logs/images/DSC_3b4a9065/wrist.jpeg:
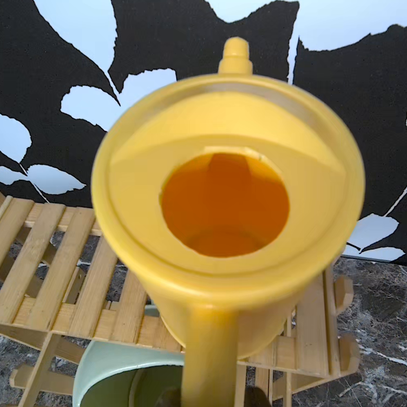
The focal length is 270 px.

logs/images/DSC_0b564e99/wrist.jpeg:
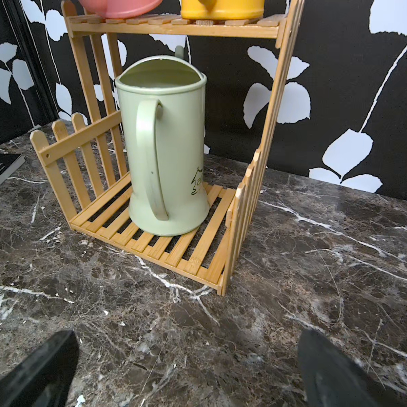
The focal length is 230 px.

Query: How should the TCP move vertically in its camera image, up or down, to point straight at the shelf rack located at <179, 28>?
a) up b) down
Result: a) up
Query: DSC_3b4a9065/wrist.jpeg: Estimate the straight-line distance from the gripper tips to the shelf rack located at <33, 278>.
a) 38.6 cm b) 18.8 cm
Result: b) 18.8 cm
